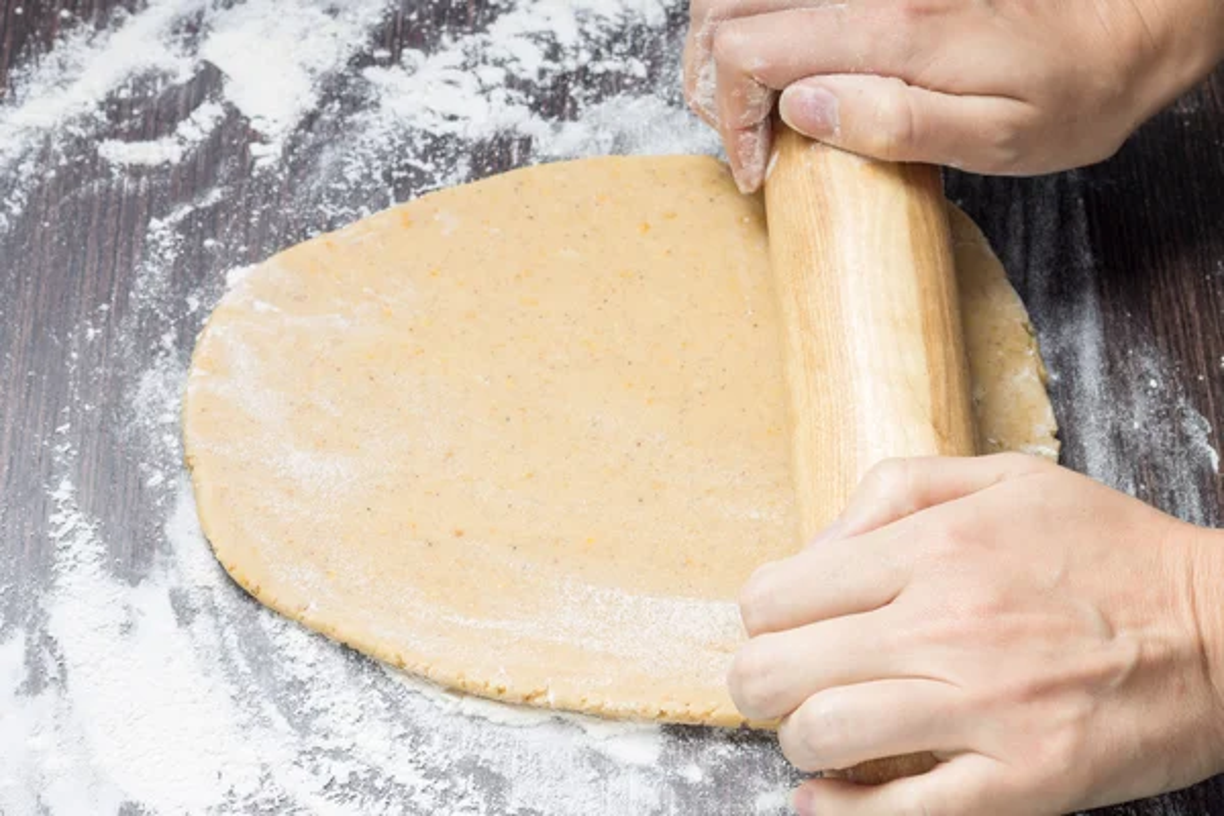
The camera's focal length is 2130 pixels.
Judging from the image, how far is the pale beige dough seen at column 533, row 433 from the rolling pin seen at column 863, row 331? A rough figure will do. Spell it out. Nine centimetres.
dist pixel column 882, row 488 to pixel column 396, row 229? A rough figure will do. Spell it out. Nineteen centimetres.
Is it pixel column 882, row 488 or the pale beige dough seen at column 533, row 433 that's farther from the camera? The pale beige dough seen at column 533, row 433.
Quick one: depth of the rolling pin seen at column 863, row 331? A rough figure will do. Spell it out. Fifty-three centimetres.
